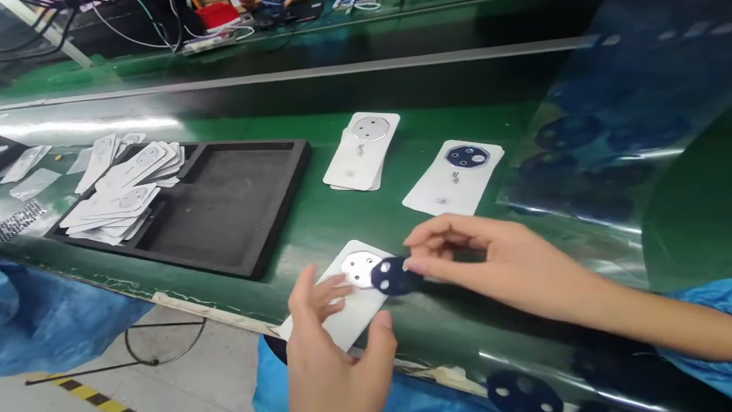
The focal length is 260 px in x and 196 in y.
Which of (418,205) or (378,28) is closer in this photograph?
(418,205)

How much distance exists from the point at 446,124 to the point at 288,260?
1.449 ft

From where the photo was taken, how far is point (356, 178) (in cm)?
38.4

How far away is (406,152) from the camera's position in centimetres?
42.6

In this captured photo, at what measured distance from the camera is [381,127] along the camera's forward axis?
1.328ft

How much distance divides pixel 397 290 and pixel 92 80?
183.1cm

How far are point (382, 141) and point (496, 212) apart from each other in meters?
0.20

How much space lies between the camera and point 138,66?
892 millimetres

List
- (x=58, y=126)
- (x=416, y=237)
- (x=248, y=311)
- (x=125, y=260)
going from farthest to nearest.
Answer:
(x=58, y=126) → (x=125, y=260) → (x=248, y=311) → (x=416, y=237)

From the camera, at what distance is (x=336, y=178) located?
388 millimetres

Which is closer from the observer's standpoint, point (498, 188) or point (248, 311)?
point (248, 311)

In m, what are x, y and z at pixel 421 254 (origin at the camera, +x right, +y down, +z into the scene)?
(0.047, 0.056, 0.247)

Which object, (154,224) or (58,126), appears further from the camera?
(58,126)

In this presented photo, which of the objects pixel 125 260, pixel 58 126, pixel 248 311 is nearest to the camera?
pixel 248 311

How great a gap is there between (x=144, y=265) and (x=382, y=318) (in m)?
0.39

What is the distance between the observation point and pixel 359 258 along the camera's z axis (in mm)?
317

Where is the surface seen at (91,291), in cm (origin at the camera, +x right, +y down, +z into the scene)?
(-67.7, 28.6, 51.5)

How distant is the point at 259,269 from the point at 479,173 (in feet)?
1.10

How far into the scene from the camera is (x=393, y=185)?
1.269ft

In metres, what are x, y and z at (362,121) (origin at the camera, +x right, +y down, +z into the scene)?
(-0.007, -0.180, 0.414)

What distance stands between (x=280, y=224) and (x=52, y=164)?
0.77 meters

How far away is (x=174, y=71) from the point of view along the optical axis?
933 mm

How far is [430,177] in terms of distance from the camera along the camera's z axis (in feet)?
1.28
